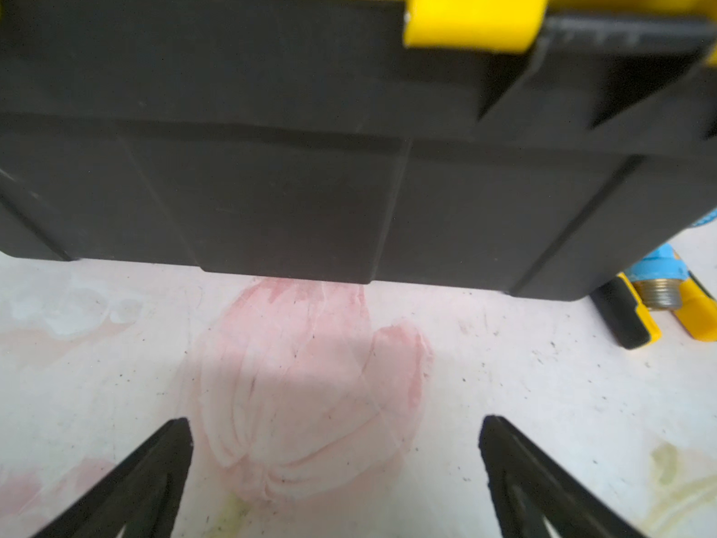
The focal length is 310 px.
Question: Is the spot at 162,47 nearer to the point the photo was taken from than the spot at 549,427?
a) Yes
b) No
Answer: a)

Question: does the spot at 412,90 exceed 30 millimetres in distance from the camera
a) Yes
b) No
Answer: a)

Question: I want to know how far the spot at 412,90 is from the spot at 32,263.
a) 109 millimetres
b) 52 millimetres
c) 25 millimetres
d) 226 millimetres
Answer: d)

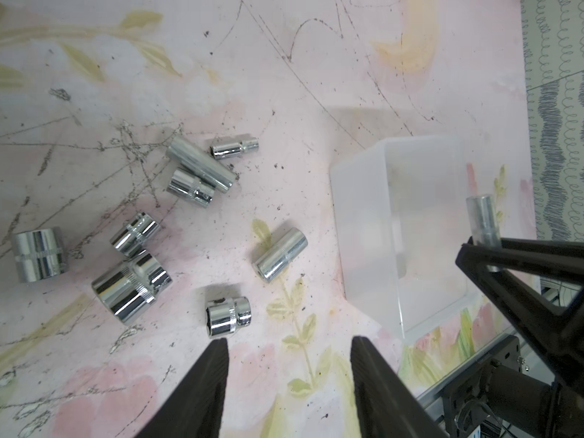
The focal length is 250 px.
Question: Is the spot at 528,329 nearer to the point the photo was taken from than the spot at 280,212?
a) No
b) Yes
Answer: b)

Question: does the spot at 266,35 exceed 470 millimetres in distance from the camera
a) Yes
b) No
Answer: b)

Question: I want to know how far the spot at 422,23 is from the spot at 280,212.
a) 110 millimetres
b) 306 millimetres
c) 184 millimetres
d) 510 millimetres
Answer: b)

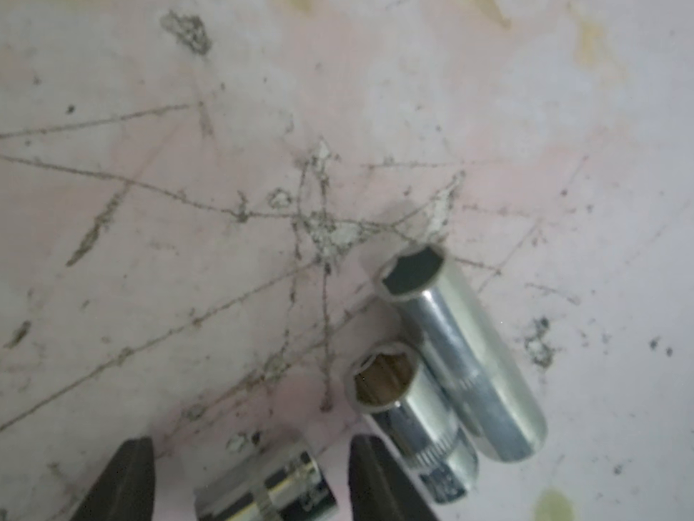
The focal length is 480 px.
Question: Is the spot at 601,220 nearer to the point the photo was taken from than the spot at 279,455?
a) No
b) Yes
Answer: a)

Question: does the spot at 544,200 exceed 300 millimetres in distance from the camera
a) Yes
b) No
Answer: b)

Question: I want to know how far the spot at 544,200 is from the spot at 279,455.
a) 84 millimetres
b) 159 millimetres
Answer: a)

